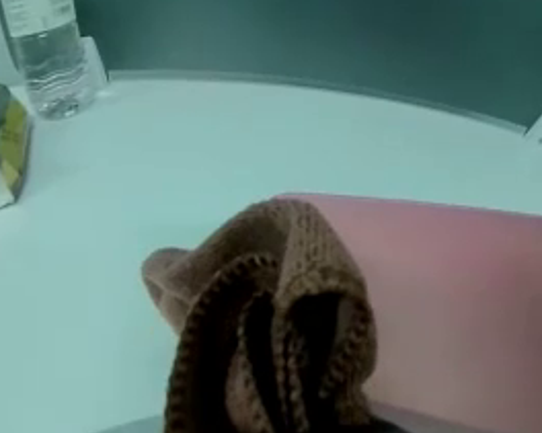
Hey, which is nearer the camera, pixel (436, 208) or pixel (504, 42)? Answer: pixel (436, 208)
Depth order question: does pixel (130, 278) come after pixel (423, 105) going away from the camera? Write 1 for yes and 0 for no. Answer: 0
Guess how far pixel (329, 74) is from the lens. Answer: 33.2 centimeters
Range to pixel (81, 290)? Answer: 15.3 centimeters
